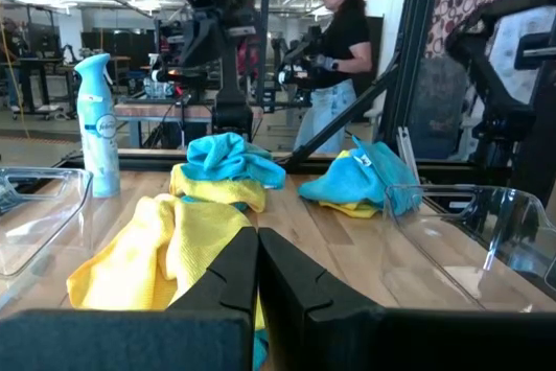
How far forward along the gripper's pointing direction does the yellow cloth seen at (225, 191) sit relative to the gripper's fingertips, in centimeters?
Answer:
42.5 centimetres ahead.
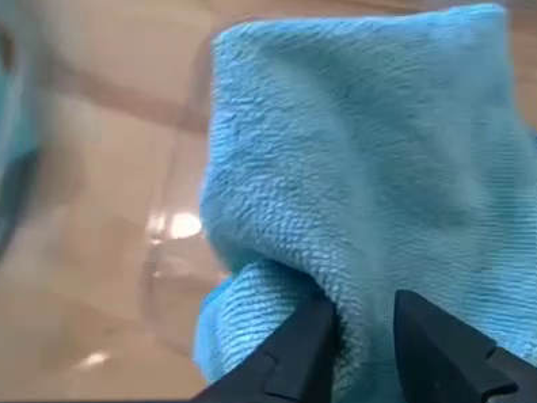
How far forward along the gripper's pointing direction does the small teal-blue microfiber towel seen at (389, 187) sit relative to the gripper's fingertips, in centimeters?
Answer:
2.1 centimetres ahead.
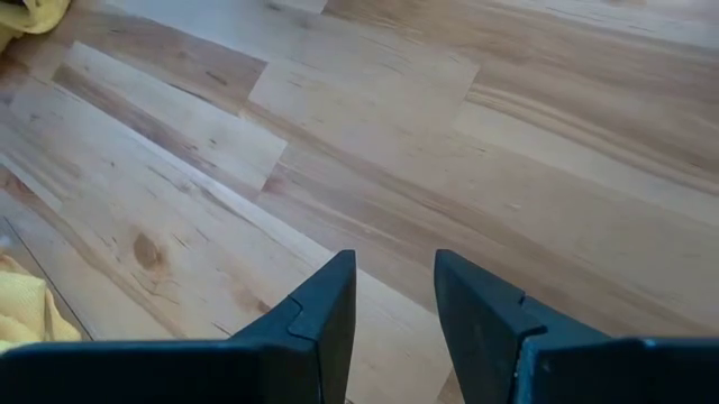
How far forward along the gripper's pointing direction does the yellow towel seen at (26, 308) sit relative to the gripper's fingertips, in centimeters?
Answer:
8.8 centimetres ahead.
